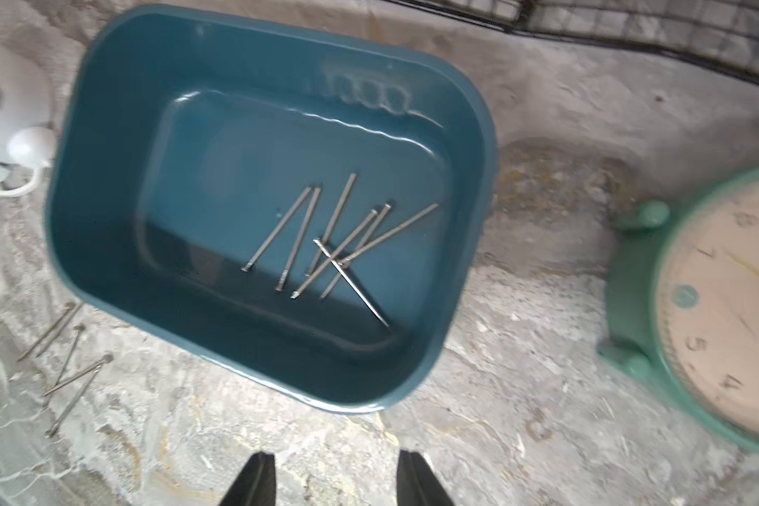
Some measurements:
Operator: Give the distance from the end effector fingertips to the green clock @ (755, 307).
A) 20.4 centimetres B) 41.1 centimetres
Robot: A
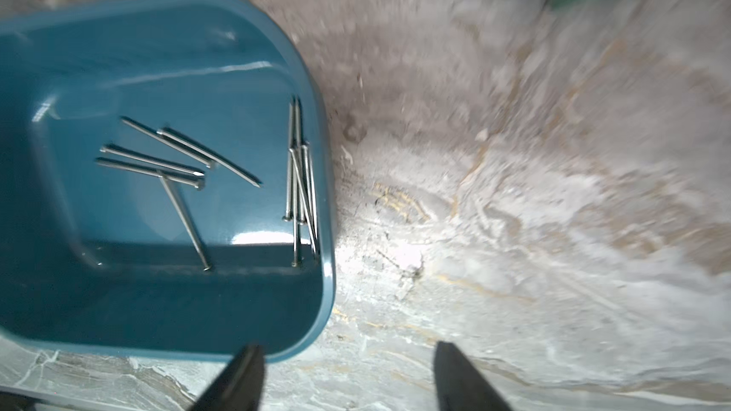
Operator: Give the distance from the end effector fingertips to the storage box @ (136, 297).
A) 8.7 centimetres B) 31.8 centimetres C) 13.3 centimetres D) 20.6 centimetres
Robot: D
